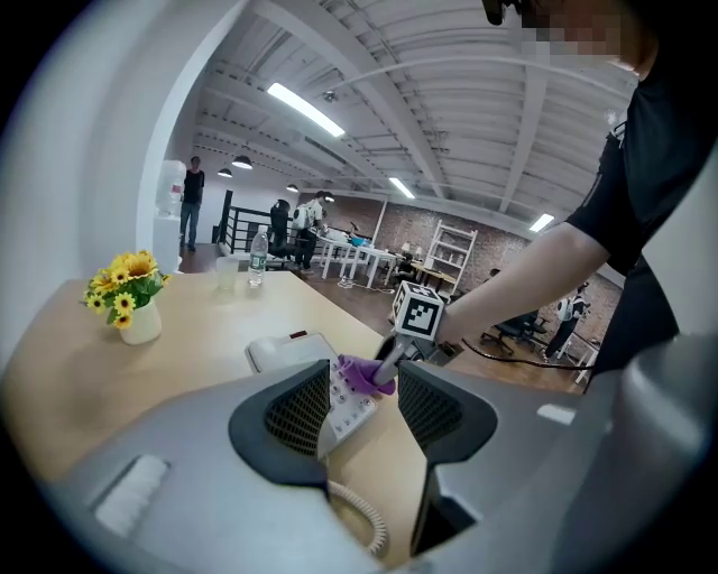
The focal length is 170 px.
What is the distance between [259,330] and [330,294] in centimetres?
240.9

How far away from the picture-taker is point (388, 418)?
0.890 feet

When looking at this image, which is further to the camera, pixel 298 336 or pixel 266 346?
pixel 298 336

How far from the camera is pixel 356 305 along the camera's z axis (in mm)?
2702

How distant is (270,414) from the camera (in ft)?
0.154

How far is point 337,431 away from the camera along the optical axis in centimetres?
20.5

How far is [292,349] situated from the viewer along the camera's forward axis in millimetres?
296

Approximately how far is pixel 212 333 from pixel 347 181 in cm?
622.4

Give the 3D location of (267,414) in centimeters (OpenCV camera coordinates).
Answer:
(-3.2, 4.5, 4.5)

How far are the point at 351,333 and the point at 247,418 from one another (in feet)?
1.607

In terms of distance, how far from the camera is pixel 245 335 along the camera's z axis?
36.0 centimetres

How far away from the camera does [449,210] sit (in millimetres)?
4464

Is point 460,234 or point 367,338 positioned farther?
point 460,234

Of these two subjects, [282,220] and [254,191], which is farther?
[254,191]

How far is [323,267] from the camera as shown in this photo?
3938 mm

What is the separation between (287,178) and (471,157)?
570.4cm

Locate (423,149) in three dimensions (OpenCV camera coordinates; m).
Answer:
(1.127, -2.428, 2.474)
